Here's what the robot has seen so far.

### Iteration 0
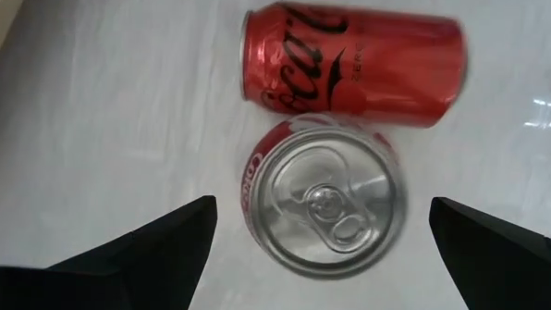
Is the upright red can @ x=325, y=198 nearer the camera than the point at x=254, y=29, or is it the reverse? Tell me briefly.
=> The upright red can @ x=325, y=198 sits closer.
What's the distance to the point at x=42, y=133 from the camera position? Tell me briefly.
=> I'd say 23.0 centimetres.
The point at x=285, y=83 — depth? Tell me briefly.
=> That's 15.8 centimetres.
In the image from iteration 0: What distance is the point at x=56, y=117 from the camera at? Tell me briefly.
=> Roughly 22.8 centimetres from the viewpoint.
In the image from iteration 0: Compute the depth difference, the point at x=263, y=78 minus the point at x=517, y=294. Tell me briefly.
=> Close to 9.3 centimetres.

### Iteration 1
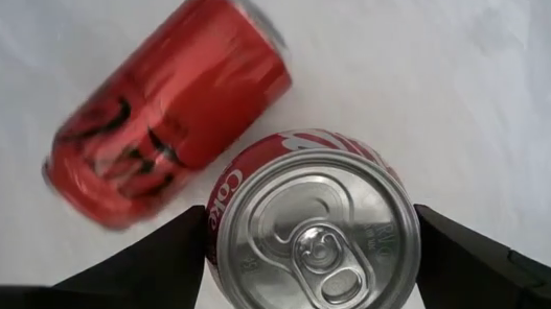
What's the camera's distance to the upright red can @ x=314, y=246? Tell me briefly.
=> 9.0 centimetres from the camera.
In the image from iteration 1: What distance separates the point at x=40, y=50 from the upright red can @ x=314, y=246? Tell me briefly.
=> roughly 20.4 centimetres
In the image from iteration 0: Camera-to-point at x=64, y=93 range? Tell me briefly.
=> Maybe 22.7 centimetres.
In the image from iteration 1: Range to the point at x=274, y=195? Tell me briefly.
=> The camera is 8.9 centimetres from the point at x=274, y=195.
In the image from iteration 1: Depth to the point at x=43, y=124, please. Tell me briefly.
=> Roughly 19.7 centimetres from the viewpoint.
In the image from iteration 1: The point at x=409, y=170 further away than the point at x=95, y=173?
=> Yes
